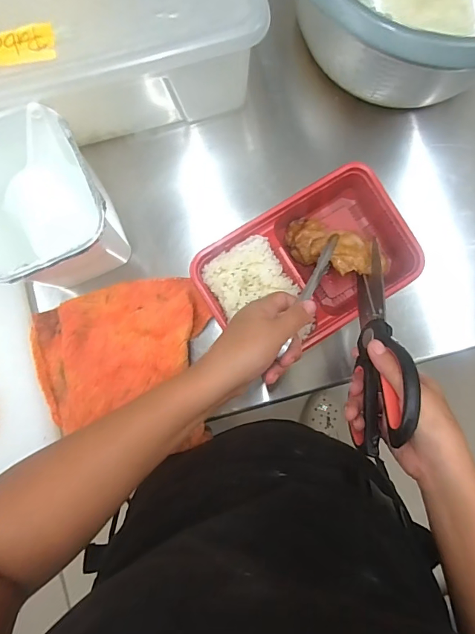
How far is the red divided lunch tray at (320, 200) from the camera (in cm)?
44.0
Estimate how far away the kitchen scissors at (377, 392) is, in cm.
37.2
